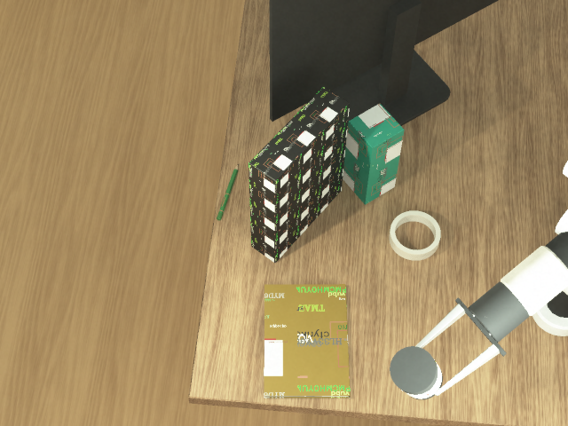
<question>Please tell me the depth of the box at (297, 174) as seen from the camera. [cm] Digits only.</question>
<answer>191</answer>
<question>the depth at the bottle at (415, 373)? [cm] Digits only.</question>
<answer>146</answer>
<question>nearer the camera? pixel (291, 217) or pixel (92, 275)</question>
<answer>pixel (291, 217)</answer>
